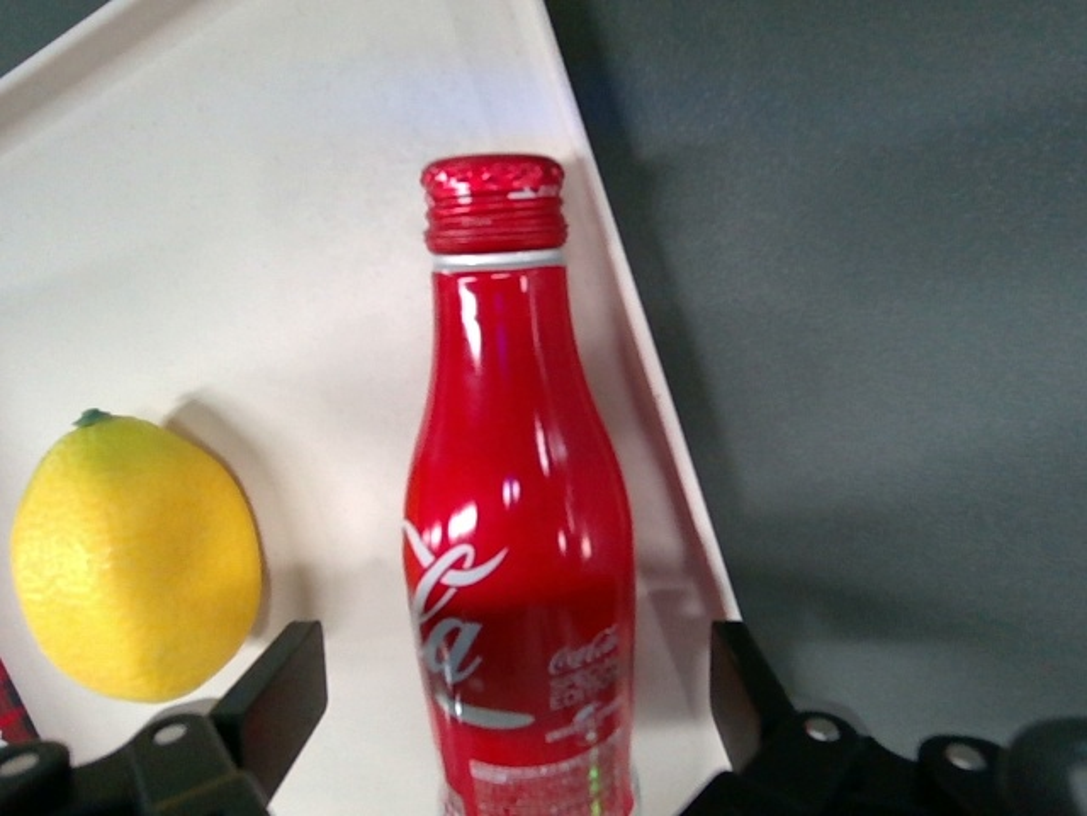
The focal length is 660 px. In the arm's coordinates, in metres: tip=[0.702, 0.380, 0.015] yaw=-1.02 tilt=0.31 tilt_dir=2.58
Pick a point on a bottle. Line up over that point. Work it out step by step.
Bottle: pixel (515, 512)
Spot straight below the gripper: (510, 633)
Error right in the picture ≈ 0.009 m
Error up in the picture ≈ 0.039 m
Picture right, in the arm's axes = (cos(yaw), sin(yaw)) = (cos(-1.02), sin(-1.02)) = (0.523, -0.852)
Picture up, in the arm's axes = (-sin(yaw), cos(yaw)) = (0.852, 0.523)
Move = error right × picture right + error up × picture up = 0.009 × (0.523, -0.852) + 0.039 × (0.852, 0.523) = (0.038, 0.013) m
Target = tip + move = (0.702, 0.380) + (0.038, 0.013) = (0.740, 0.393) m
Distance to move = √(0.038² + 0.013²) = 0.040 m
Lined up before moving (within 0.02 m)? 0.040 ≥ 0.02, so no
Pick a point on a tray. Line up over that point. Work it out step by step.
Tray: pixel (255, 220)
Spot straight below the gripper: (510, 633)
Error right in the picture ≈ -0.084 m
Error up in the picture ≈ 0.097 m
Picture right, in the arm's axes = (cos(yaw), sin(yaw)) = (cos(-1.02), sin(-1.02)) = (0.523, -0.852)
Picture up, in the arm's axes = (-sin(yaw), cos(yaw)) = (0.852, 0.523)
Move = error right × picture right + error up × picture up = -0.084 × (0.523, -0.852) + 0.097 × (0.852, 0.523) = (0.039, 0.122) m
Target = tip + move = (0.702, 0.380) + (0.039, 0.122) = (0.741, 0.502) m
Distance to move = √(0.039² + 0.122²) = 0.128 m
Lined up before moving (within 0.02 m)? 0.128 ≥ 0.02, so no
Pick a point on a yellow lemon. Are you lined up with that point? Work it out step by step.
Yellow lemon: pixel (138, 560)
Spot straight below the gripper: (510, 633)
Error right in the picture ≈ -0.095 m
Error up in the picture ≈ 0.014 m
Picture right, in the arm's axes = (cos(yaw), sin(yaw)) = (cos(-1.02), sin(-1.02)) = (0.523, -0.852)
Picture up, in the arm's axes = (-sin(yaw), cos(yaw)) = (0.852, 0.523)
Move = error right × picture right + error up × picture up = -0.095 × (0.523, -0.852) + 0.014 × (0.852, 0.523) = (-0.038, 0.088) m
Target = tip + move = (0.702, 0.380) + (-0.038, 0.088) = (0.664, 0.468) m
Distance to move = √((-0.038)² + 0.088²) = 0.096 m
Lined up (within 0.02 m)? 0.096 ≥ 0.02, so no
